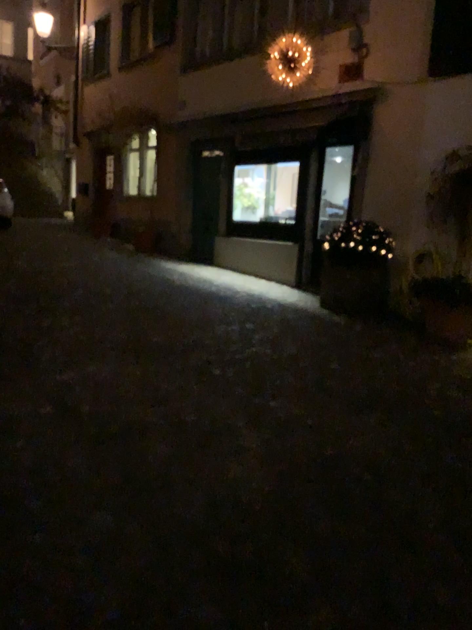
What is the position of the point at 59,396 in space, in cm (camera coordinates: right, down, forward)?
(-114, 57, 342)

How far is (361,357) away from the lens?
4.80m

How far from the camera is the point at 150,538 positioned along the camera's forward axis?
2117 millimetres

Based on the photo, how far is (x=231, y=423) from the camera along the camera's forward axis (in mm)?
3221

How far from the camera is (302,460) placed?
2.84m

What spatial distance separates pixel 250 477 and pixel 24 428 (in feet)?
4.21

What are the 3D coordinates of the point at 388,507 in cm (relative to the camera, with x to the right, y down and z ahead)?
(70, 91, 243)

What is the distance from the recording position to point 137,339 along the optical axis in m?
4.71

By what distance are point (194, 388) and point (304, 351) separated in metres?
1.43

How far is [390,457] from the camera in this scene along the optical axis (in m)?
2.91

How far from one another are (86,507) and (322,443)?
54.5 inches

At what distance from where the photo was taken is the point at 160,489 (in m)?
2.47

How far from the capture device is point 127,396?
11.5 feet

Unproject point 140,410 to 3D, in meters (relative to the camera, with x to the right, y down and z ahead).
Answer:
(-0.59, 0.64, 3.29)

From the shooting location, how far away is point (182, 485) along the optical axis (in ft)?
8.27
